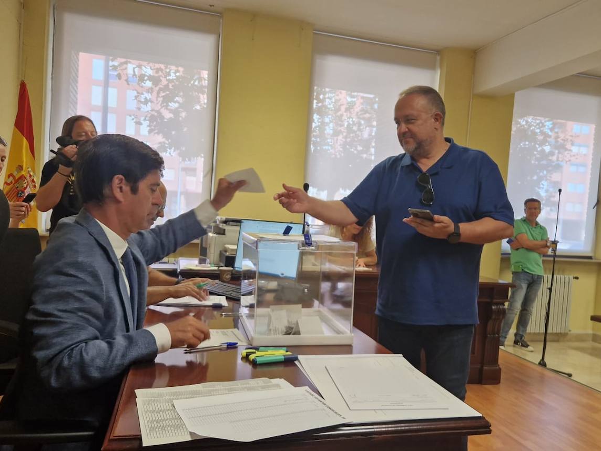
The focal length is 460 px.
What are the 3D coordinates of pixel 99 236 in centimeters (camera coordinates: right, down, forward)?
(-48, 2, 109)

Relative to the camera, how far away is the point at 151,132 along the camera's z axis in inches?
169

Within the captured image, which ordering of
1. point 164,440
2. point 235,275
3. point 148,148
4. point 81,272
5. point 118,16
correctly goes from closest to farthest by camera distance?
1. point 164,440
2. point 81,272
3. point 148,148
4. point 235,275
5. point 118,16

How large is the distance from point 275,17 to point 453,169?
3360 millimetres

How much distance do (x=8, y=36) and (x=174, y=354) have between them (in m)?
3.60

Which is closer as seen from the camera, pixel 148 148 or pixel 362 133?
pixel 148 148

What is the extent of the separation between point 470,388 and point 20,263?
3.12 metres

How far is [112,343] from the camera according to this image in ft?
3.34

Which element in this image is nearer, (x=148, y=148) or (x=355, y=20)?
(x=148, y=148)

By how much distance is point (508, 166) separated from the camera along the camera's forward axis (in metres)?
5.17

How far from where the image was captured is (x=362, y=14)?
14.1ft

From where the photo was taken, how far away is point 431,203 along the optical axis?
5.59 feet

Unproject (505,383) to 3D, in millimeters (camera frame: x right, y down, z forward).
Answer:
(1609, 1246, 3664)

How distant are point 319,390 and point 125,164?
709 mm

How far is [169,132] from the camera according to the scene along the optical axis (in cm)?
434

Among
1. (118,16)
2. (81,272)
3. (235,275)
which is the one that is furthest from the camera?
(118,16)

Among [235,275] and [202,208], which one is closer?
[202,208]

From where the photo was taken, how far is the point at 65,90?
4097 mm

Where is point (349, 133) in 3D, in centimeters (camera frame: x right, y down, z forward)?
(51, -96, 484)

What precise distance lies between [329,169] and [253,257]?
3.44 meters

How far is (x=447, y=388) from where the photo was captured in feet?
5.40

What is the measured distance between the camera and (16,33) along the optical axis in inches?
149

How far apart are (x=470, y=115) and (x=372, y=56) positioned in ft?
4.09
